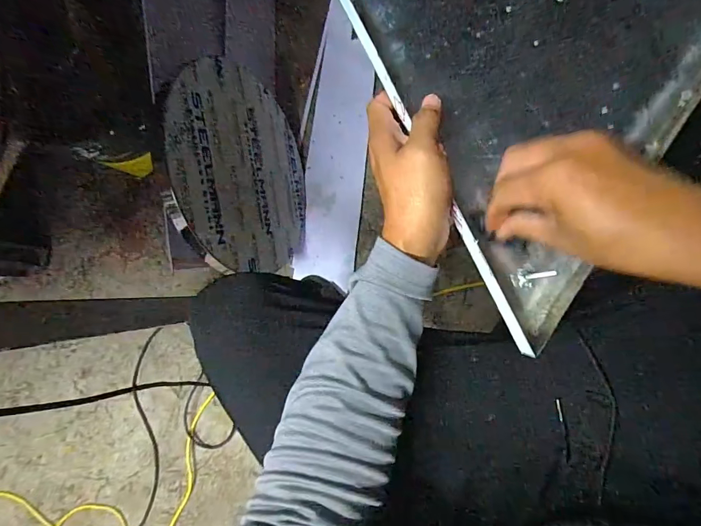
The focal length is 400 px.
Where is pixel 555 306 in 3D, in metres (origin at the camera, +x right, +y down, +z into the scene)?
(0.164, 0.035, 0.321)

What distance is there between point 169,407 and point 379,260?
85.4cm

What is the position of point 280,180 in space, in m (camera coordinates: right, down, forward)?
(-0.148, -0.175, 0.855)

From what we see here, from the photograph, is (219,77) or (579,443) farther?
(219,77)

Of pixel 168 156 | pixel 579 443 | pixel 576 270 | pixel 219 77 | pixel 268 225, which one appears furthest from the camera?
pixel 268 225

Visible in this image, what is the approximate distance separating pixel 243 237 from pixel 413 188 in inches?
19.44

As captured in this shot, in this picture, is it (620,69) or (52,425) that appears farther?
(52,425)

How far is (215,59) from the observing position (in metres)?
0.696

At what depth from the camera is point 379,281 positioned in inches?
11.98

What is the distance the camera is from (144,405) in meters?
0.945

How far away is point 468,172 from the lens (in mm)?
339

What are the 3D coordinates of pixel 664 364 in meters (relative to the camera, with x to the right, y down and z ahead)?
(0.271, 0.088, 0.345)

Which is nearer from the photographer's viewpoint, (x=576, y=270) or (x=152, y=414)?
(x=576, y=270)

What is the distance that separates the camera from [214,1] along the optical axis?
777mm

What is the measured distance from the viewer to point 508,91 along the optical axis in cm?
34.2

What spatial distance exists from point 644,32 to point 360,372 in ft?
1.204

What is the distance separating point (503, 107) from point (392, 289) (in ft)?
0.614

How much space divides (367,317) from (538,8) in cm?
30.4

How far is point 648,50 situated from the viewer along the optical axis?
0.333m

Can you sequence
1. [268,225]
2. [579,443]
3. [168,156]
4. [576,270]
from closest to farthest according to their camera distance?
[576,270] → [579,443] → [168,156] → [268,225]

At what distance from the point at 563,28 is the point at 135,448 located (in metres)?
1.113

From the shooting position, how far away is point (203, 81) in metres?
0.669

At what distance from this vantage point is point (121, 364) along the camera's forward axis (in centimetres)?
96.2
